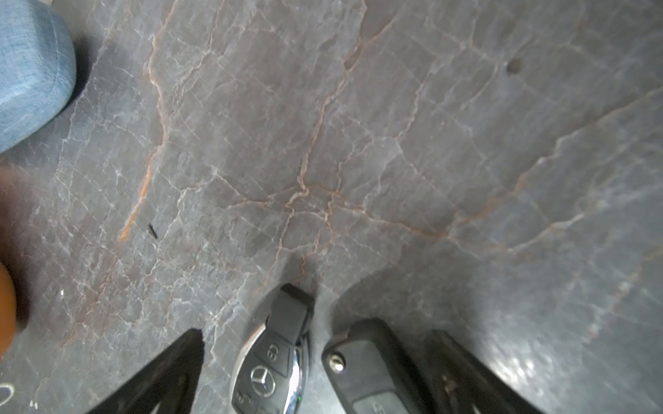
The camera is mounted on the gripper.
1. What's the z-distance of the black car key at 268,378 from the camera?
0.104 m
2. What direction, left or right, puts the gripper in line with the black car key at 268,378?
left
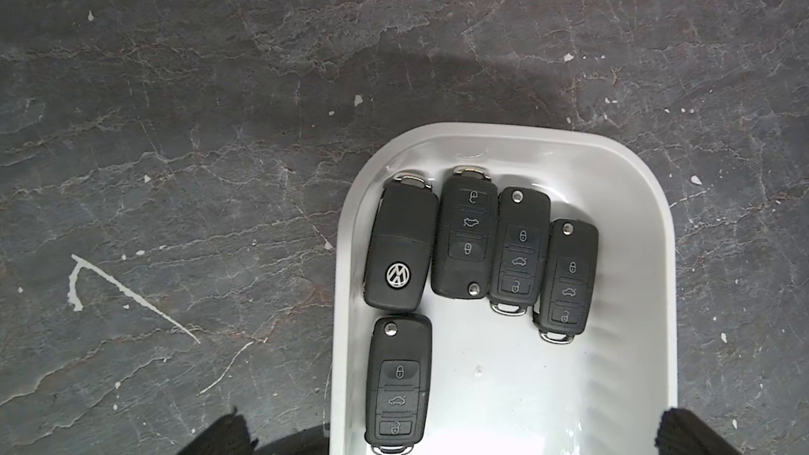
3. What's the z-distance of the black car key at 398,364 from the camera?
0.219 m
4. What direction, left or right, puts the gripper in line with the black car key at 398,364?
left
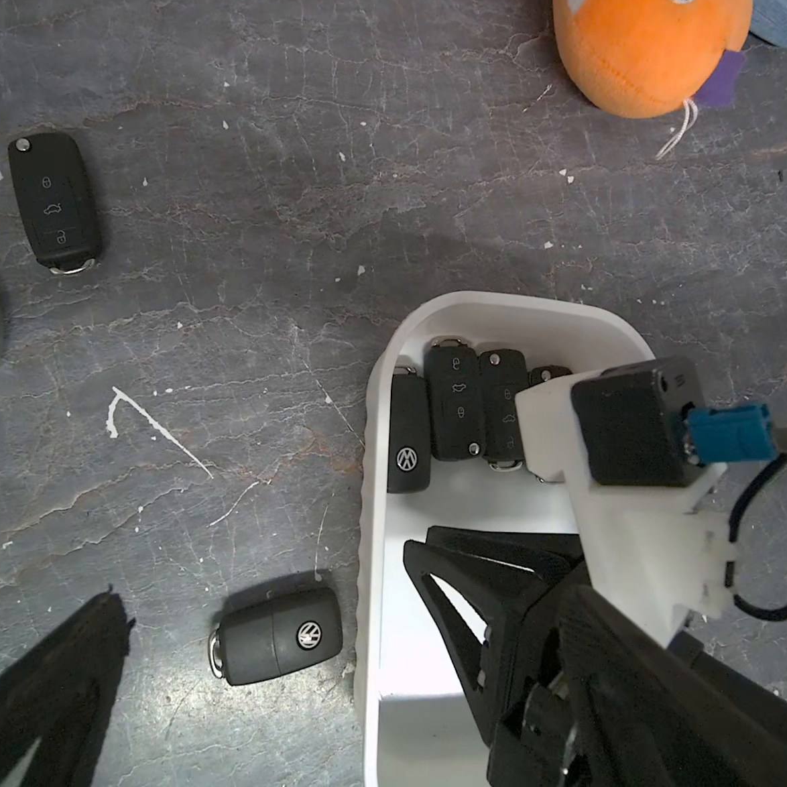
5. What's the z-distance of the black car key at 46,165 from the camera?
0.231 m
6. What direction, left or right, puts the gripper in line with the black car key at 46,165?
left
